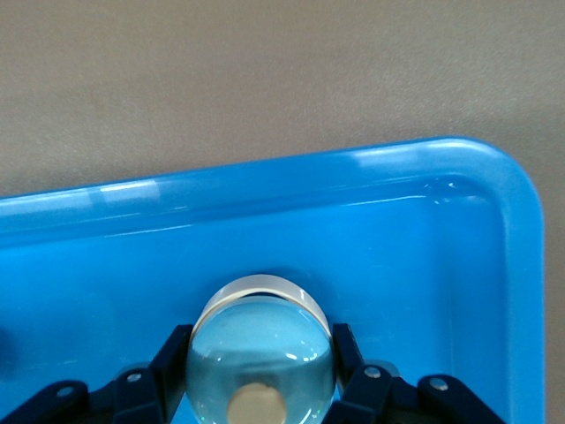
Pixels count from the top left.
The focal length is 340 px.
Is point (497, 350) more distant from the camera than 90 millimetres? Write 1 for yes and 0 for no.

1

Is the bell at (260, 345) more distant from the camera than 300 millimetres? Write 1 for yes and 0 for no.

0

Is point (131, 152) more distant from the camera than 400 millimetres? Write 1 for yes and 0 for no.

0

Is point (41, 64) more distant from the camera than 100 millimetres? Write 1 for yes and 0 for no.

1

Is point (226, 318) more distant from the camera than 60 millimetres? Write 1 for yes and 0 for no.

1

